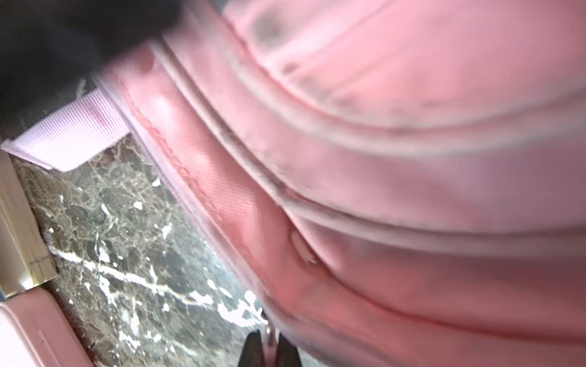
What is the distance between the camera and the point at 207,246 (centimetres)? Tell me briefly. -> 12.6 cm.
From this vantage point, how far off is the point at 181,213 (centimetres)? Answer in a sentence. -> I'd estimate 12.7 cm.
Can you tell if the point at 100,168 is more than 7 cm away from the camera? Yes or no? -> yes
